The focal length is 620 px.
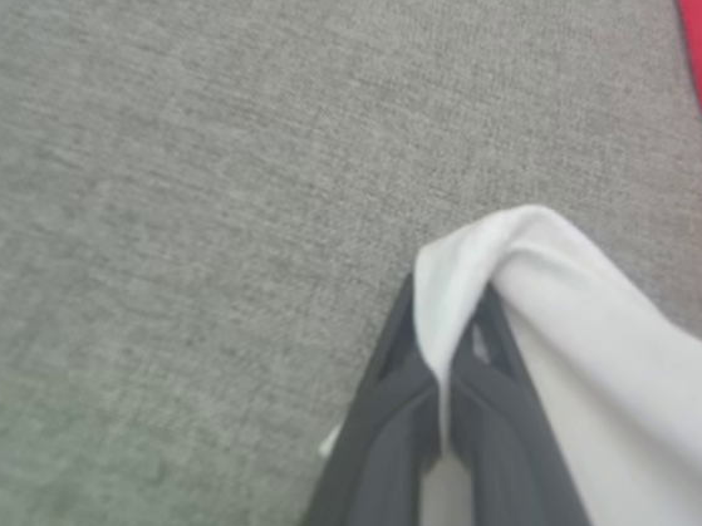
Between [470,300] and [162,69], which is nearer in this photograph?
[470,300]

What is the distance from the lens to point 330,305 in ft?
0.329

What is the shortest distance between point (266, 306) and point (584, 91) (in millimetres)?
92

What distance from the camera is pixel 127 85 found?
11.8cm

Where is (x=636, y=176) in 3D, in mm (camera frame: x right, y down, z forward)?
(62, -19, 125)

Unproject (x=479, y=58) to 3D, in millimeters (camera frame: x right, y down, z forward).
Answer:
(30, -48, 138)

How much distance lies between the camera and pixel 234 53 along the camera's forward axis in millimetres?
126

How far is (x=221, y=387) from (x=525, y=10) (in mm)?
121

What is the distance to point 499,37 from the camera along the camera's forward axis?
0.471 feet

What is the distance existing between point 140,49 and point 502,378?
0.093 meters

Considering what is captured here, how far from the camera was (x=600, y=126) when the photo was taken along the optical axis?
0.132 m

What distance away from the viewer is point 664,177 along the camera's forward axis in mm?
126

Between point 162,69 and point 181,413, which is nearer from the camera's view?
point 181,413

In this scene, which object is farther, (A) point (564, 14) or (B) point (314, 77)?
(A) point (564, 14)

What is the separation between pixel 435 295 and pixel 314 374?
0.84 inches

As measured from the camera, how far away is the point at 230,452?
88 mm

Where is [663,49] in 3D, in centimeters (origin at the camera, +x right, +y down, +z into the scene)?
(8.6, -5.9, 15.4)

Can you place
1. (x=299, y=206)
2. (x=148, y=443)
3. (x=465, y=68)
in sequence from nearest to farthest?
(x=148, y=443)
(x=299, y=206)
(x=465, y=68)

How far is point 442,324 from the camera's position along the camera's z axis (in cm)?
8.6

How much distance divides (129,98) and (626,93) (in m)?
0.109

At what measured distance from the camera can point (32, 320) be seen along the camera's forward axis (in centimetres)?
9.4

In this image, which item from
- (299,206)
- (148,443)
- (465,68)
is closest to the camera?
(148,443)
